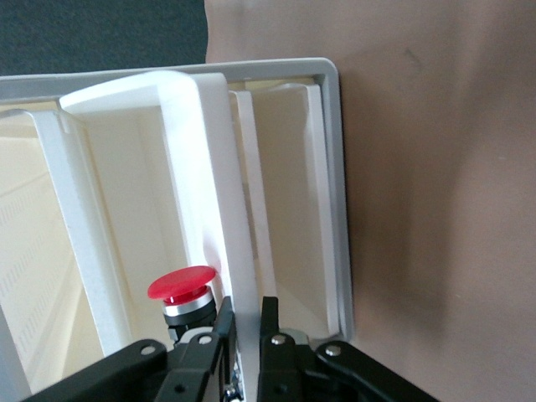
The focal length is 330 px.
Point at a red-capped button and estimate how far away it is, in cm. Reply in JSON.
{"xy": [179, 286], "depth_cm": 16.2}
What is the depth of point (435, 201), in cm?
21.6
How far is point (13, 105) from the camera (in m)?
0.20
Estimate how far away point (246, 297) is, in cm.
15.1
